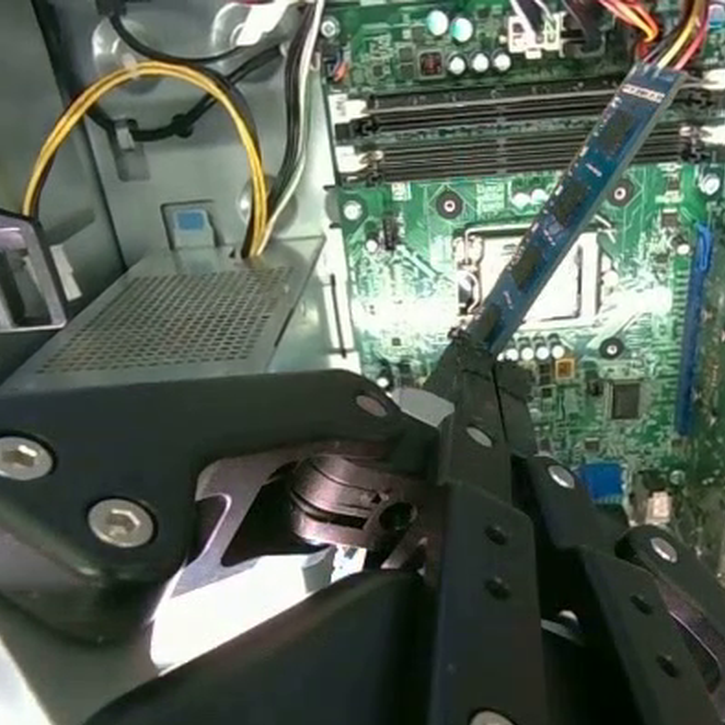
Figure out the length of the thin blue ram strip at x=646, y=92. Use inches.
The longest visible dimension of the thin blue ram strip at x=646, y=92 is 2.7 inches.
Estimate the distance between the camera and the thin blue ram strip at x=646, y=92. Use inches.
From where the picture was taken, the thin blue ram strip at x=646, y=92 is about 6.5 inches away.
